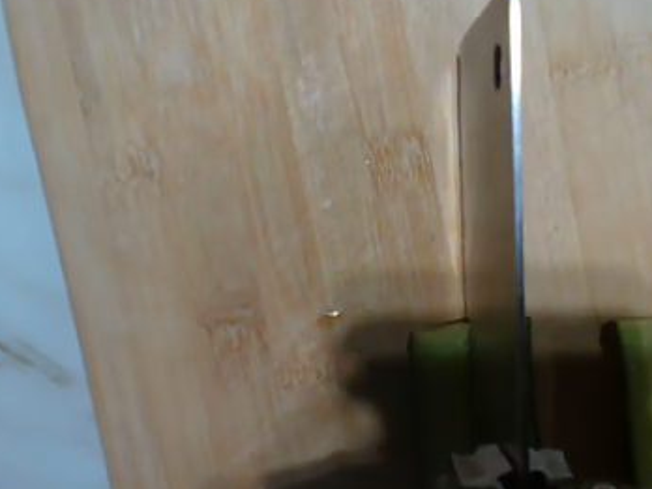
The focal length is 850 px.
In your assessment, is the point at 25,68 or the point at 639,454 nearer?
the point at 639,454

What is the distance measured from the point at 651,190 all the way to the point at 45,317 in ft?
0.65

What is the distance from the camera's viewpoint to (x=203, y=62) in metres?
0.26

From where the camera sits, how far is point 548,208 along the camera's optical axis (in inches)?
10.16

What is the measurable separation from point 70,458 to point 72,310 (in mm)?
55

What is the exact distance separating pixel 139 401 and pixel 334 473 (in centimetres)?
6.4

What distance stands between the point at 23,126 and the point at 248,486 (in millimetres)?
135

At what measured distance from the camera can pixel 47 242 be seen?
0.28m

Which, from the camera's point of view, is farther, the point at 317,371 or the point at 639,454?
the point at 317,371

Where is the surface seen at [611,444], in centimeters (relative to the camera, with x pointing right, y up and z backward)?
(8.9, -6.2, -25.8)

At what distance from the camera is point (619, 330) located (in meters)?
0.24

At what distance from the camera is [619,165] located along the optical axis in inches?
10.10

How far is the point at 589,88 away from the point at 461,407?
103mm

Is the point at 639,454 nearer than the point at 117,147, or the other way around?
the point at 639,454

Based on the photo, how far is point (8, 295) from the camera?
0.28 metres

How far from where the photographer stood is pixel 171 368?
263 mm

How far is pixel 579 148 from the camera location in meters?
0.26

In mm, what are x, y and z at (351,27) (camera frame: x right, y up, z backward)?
(8, 65, -258)

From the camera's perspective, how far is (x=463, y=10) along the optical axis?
0.26 m

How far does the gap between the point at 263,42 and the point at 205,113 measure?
28 millimetres

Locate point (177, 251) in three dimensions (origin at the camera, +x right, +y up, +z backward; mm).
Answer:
(-46, -2, -261)
